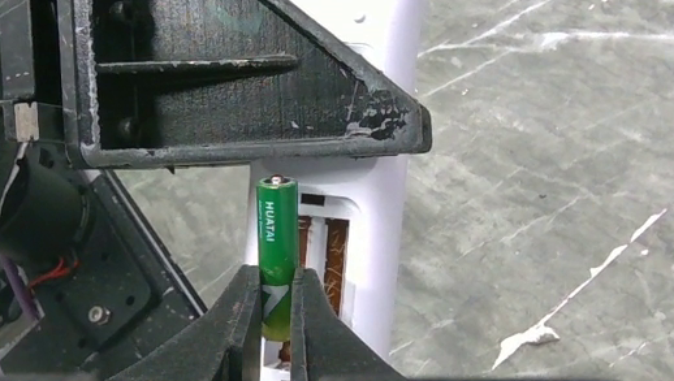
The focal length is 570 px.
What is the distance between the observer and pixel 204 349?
88mm

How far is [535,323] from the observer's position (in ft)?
0.935

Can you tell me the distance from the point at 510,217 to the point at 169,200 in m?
0.219

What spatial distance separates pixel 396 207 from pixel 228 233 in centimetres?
21.5

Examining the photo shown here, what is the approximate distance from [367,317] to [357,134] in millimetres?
52

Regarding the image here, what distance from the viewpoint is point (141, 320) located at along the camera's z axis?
0.343m

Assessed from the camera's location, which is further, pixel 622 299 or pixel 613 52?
pixel 613 52

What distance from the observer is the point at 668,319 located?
27.1 centimetres

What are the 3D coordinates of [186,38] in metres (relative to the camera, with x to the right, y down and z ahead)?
(-0.039, -0.039, 0.145)

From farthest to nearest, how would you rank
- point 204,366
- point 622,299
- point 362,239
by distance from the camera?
point 622,299, point 362,239, point 204,366

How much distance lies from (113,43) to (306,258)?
0.253 feet

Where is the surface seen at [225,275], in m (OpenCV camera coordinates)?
(-0.069, 0.052, 0.343)

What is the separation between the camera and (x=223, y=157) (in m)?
0.142

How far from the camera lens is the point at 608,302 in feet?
0.921

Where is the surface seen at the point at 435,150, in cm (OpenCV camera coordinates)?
(5.7, -2.4, 34.0)

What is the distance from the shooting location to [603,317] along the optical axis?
278 mm

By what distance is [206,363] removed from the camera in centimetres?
8.2

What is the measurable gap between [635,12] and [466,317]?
20.6 centimetres

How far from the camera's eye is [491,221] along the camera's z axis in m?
0.313

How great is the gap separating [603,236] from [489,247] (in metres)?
0.055

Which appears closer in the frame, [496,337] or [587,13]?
[496,337]

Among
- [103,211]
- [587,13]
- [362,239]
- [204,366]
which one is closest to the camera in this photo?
[204,366]

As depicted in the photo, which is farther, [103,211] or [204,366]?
[103,211]
